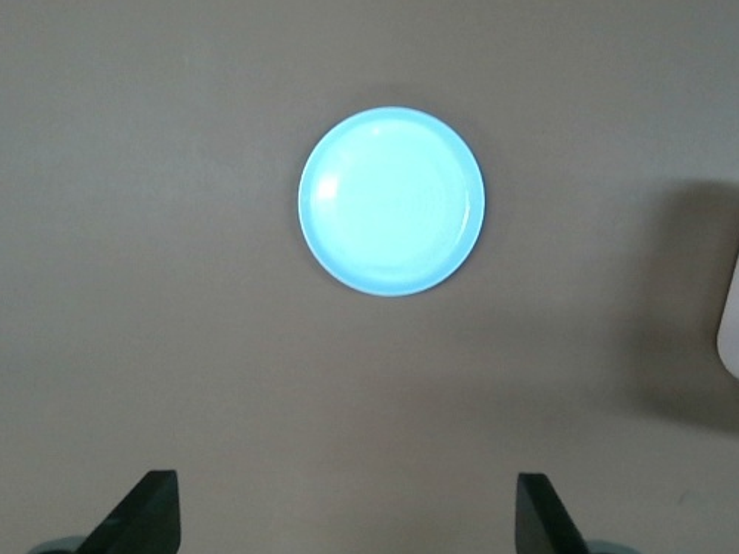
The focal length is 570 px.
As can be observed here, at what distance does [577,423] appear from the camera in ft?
1.97

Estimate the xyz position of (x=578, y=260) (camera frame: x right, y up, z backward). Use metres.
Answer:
(0.217, 0.017, -0.589)

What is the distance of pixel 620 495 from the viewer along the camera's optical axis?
60.6cm

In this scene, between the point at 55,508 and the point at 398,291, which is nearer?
the point at 398,291

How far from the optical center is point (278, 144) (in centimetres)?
58.7

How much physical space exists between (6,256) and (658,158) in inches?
26.85

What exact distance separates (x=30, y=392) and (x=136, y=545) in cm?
57.9

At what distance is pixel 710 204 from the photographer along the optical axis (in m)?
0.58

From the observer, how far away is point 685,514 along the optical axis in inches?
23.85

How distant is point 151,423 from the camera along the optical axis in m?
0.61

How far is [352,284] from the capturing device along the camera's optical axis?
1.903 feet

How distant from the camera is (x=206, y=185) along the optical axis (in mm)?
592

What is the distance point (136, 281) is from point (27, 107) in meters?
0.21

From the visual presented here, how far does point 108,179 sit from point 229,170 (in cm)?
12.5

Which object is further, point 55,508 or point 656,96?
point 55,508

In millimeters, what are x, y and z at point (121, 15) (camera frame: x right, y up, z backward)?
(-248, 262, -582)

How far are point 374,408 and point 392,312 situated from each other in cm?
10.4

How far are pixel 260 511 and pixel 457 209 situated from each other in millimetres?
385

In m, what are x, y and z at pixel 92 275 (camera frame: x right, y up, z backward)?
(-0.288, 0.001, -0.601)

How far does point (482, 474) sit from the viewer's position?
0.61 m
